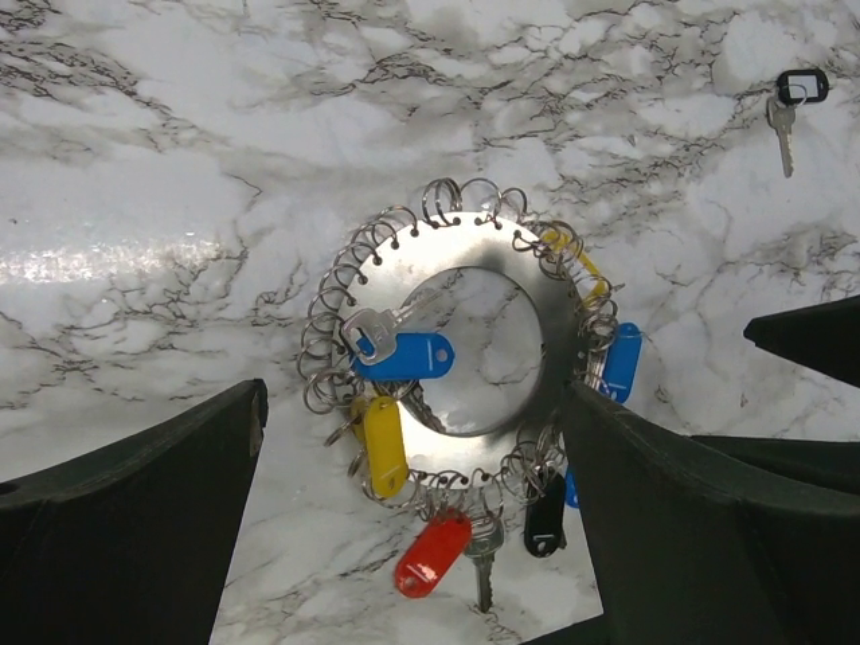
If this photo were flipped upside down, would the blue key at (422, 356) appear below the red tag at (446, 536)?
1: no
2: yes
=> 2
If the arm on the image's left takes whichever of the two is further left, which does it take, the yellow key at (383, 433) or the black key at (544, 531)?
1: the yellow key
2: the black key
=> 1
